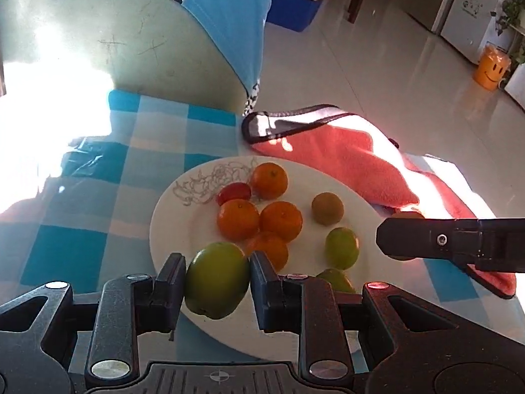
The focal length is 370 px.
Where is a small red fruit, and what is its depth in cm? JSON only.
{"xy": [234, 193], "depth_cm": 30.5}
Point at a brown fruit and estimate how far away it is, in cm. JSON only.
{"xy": [327, 208], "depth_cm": 30.6}
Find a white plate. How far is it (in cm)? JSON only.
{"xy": [165, 220], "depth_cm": 27.8}
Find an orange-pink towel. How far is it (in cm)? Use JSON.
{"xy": [350, 156], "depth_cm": 38.0}
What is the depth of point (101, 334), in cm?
7.1
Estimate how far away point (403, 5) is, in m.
3.003
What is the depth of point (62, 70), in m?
0.406
